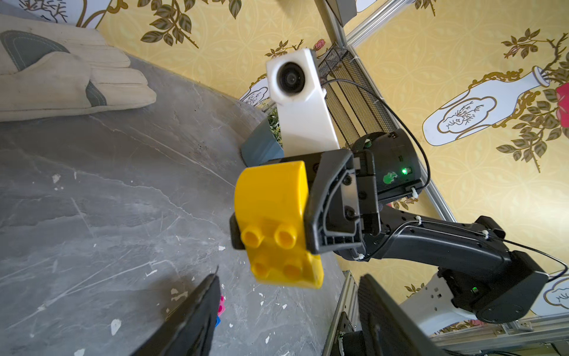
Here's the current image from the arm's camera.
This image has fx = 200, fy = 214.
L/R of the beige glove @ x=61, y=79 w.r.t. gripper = left
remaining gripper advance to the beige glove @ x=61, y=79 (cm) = 22.5
